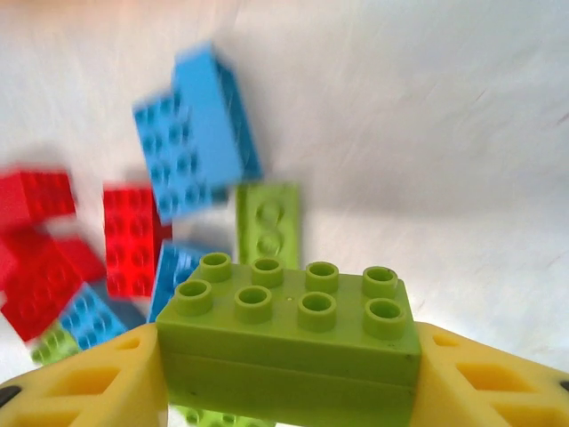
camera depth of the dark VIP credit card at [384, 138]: Can't see any dark VIP credit card
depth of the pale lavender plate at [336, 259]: No pale lavender plate visible
